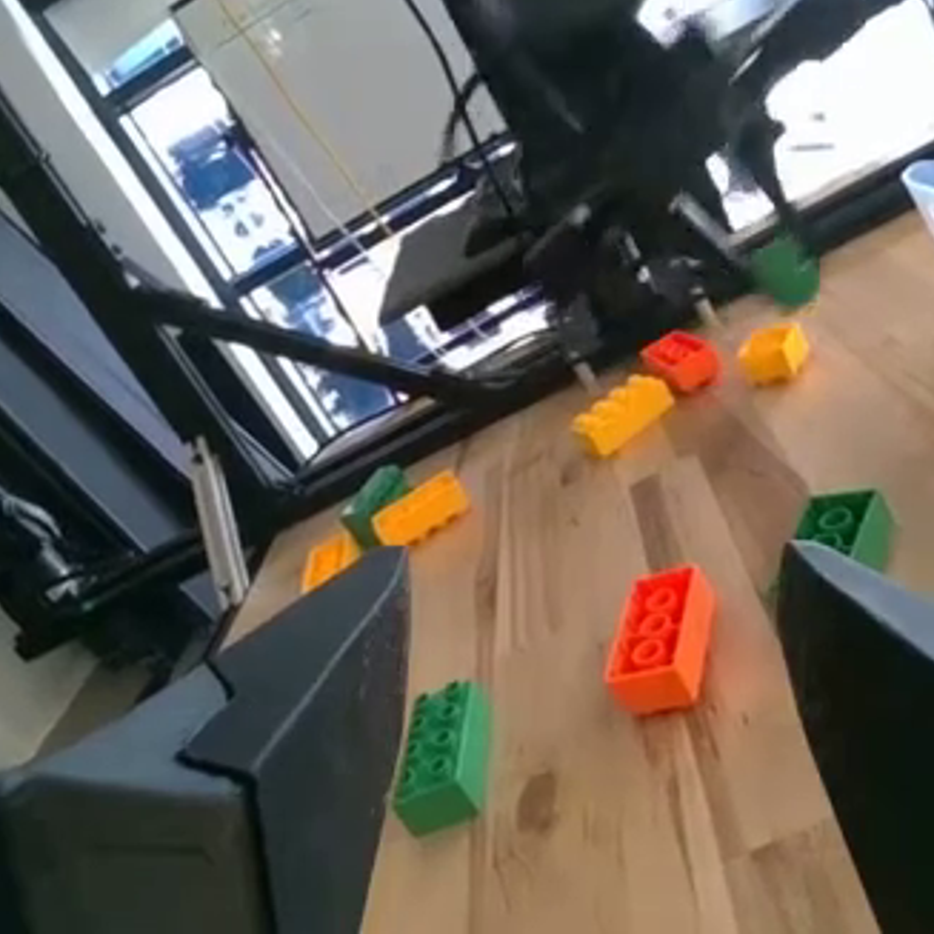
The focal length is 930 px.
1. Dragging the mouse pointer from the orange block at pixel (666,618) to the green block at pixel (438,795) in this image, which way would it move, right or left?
Left
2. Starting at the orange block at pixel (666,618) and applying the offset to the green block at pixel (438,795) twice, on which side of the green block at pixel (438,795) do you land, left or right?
Left
